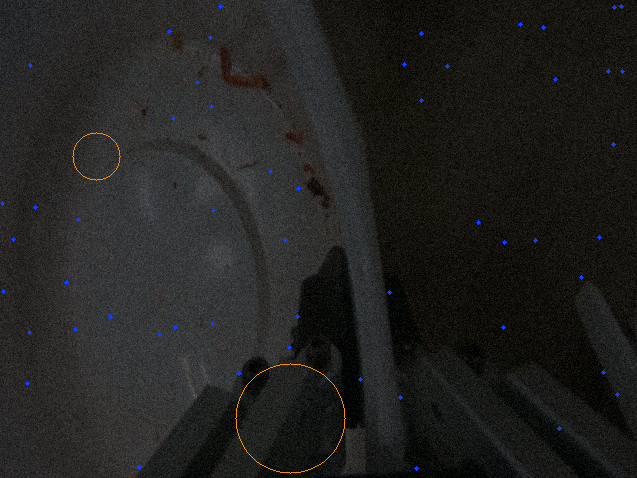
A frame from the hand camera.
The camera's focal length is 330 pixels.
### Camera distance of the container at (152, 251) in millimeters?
185 mm.

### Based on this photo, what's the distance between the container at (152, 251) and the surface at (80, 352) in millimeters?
70 mm.

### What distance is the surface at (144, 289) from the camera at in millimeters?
188 mm.

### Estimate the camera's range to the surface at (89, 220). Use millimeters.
188 mm.

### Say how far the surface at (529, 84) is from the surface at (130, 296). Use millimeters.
841 mm.

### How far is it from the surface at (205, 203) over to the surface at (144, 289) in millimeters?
55 mm.

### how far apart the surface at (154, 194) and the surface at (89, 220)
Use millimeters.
44 mm.

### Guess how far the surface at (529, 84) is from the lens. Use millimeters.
723 mm.

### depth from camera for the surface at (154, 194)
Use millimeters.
181 mm.

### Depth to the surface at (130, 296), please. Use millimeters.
190 mm.

